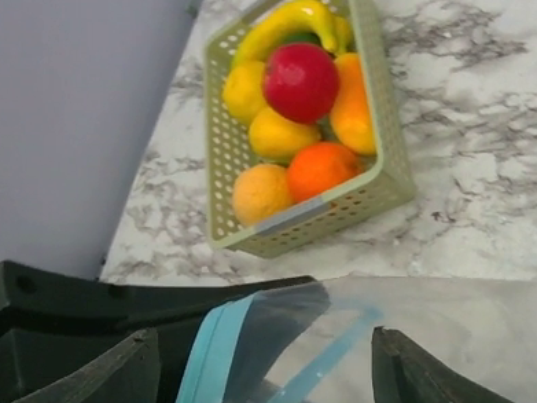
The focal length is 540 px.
[request] With the wrist camera held in place, toward which side should the basket at (383, 187) be moved to centre it horizontally in the image?
[reply] left
[request] Is the basket at (383, 187) positioned on the right or on the left of the red apple, as seen in the image?
[reply] right
[request] in the picture, is the red apple down or up relative to the basket at (383, 187)?
[reply] up
